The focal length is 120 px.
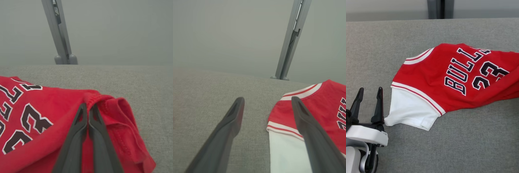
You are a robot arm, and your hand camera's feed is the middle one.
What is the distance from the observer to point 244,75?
38.1 centimetres

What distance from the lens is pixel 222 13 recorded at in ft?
1.687

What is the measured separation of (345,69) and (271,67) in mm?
429

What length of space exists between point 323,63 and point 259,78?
446mm

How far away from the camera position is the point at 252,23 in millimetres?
533

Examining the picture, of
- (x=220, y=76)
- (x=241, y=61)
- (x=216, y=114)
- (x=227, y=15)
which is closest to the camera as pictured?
(x=216, y=114)

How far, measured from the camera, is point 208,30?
0.550 m

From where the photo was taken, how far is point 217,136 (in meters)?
0.068

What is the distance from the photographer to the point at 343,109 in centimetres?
22.9

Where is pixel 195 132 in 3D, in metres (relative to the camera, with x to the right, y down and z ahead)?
(-0.092, 0.066, 0.173)

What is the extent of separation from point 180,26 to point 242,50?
0.276 m

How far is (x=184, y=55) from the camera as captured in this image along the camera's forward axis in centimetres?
61.0

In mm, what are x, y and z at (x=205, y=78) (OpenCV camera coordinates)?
(-139, -21, 319)

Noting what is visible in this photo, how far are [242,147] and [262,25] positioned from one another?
0.520 m

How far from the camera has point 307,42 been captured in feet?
1.904

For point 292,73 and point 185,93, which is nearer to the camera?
point 185,93

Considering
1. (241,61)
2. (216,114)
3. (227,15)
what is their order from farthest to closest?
(241,61), (227,15), (216,114)

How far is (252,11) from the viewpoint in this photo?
1.671 feet

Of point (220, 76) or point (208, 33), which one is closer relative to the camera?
point (220, 76)

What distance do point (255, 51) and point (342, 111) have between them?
47.6 centimetres

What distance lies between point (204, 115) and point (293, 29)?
53.4 centimetres

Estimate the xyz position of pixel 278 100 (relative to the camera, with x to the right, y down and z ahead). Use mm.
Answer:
(44, 31, 268)
